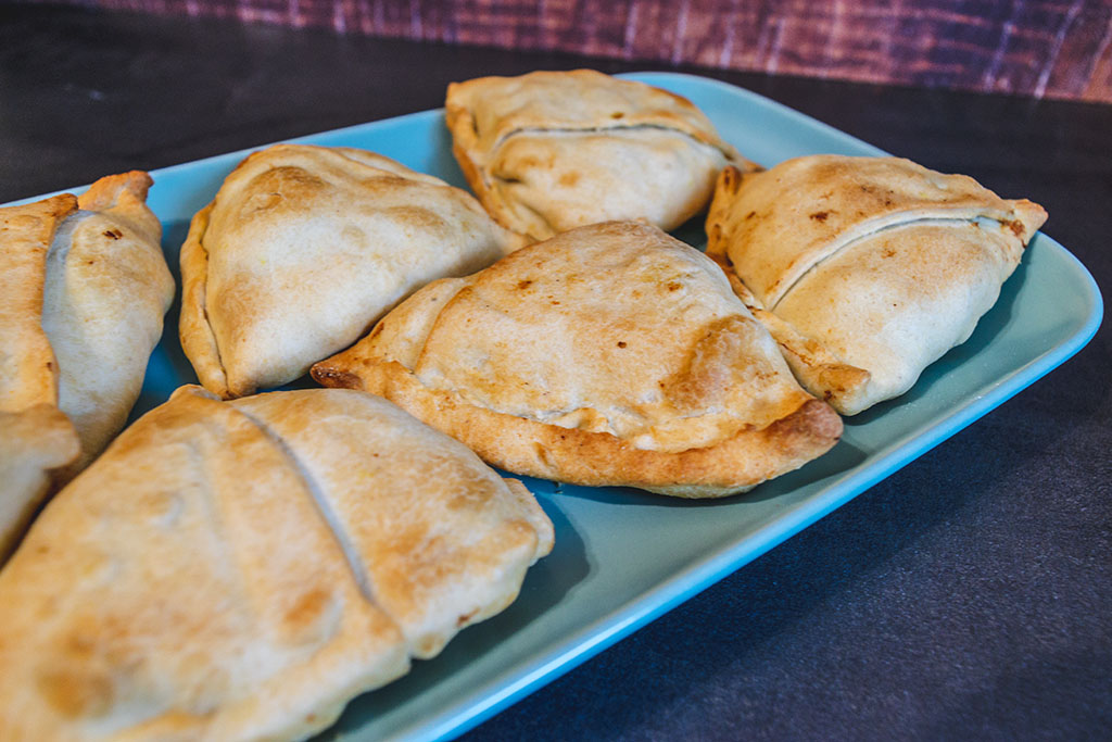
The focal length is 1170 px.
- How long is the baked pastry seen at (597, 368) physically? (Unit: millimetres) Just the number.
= 135
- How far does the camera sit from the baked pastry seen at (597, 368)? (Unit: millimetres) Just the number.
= 298
